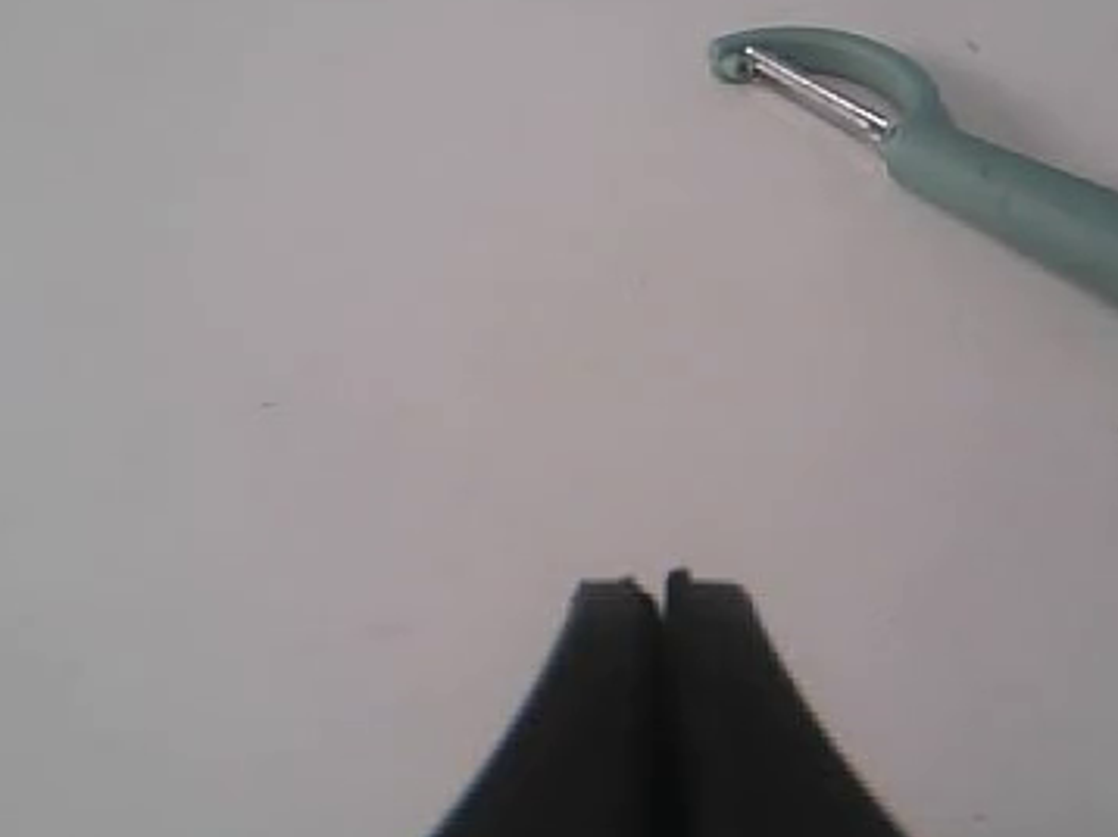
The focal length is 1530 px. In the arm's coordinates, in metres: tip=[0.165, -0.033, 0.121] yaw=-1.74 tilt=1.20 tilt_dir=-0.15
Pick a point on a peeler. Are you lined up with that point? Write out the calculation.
Peeler: pixel (1019, 195)
Spot straight below the gripper: below the image
Gap right in the image ~ 0.076 m
Gap up in the image ~ 0.192 m
Image right, in the arm's axes = (cos(yaw), sin(yaw)) = (cos(-1.74), sin(-1.74)) = (-0.168, -0.986)
Image up, in the arm's axes = (-sin(yaw), cos(yaw)) = (0.986, -0.168)
Move = gap right * image right + gap up * image up = 0.076 * (-0.168, -0.986) + 0.192 * (0.986, -0.168) = (0.177, -0.107) m
Target = tip + move = (0.165, -0.033) + (0.177, -0.107) = (0.342, -0.140) m
Distance to move = sqrt(0.177**2 + (-0.107)**2) = 0.207 m
Lined up (within 0.02 m)? 0.207 >= 0.02, so no
